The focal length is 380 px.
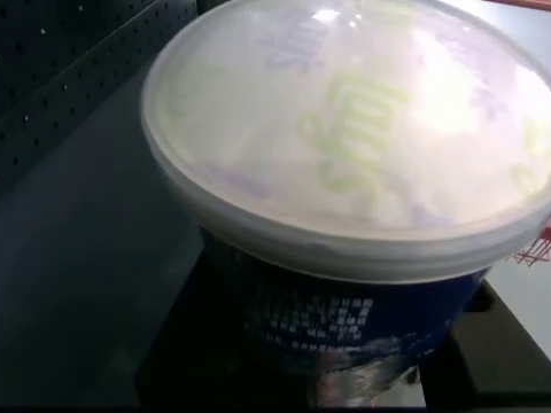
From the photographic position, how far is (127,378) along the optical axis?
21.8 centimetres

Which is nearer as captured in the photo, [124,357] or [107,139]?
[124,357]

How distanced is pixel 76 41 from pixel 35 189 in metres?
0.148

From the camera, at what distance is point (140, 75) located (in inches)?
17.78

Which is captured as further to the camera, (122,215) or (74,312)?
(122,215)

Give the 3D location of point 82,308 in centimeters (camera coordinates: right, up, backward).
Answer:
(-12.4, -6.5, -24.5)

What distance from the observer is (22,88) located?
1.037 ft

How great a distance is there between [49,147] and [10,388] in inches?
8.50

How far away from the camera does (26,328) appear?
0.237 m

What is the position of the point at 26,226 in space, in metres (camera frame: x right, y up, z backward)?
(-0.186, -0.015, -0.289)

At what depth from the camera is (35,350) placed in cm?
22.8

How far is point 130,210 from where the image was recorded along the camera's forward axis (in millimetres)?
302

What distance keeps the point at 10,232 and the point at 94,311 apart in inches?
4.03

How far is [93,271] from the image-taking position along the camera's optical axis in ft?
0.861

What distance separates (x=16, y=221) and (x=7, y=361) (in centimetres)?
11.2

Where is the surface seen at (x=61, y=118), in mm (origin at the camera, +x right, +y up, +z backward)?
(-199, 82, -360)

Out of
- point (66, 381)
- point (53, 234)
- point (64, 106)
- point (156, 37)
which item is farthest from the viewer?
point (156, 37)

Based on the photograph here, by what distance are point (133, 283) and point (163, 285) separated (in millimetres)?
20

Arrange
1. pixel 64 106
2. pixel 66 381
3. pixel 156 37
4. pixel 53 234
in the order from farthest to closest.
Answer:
pixel 156 37 > pixel 64 106 > pixel 53 234 > pixel 66 381

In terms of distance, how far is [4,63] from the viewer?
29.6 cm

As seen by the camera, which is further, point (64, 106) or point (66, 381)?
point (64, 106)

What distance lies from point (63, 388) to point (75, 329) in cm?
3.4

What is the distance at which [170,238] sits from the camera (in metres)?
0.283
